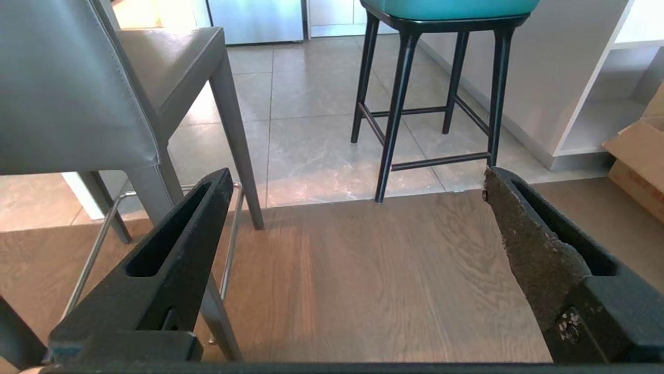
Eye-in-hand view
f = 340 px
Estimate the distance that separates the grey stool at pixel 68,88 and pixel 67,46. Reply in plain English. -> Just about 1.6 inches.
Find the distance between the grey stool at pixel 68,88 and the camera. Reply in plain English. -> Roughly 11.7 inches.
Along the viewing direction, how far away is pixel 505,113? Reply in plain English. -> Somewhere near 52.6 inches.
I need to know: is pixel 112,194 over 18 inches from the camera? Write 1 for yes and 0 for no. -> 1
Which one is more in the foreground, pixel 441,92 or pixel 298,251? Reply in plain English. -> Pixel 298,251 is the nearer one.
What distance separates pixel 505,113 from pixel 112,194? Reply in plain English. -> It comes to 58.0 inches.
When you look at this picture and think about how far things are from the camera, which would you say is nearer, pixel 67,46 or pixel 547,41? Reply in plain English. -> That's pixel 67,46.
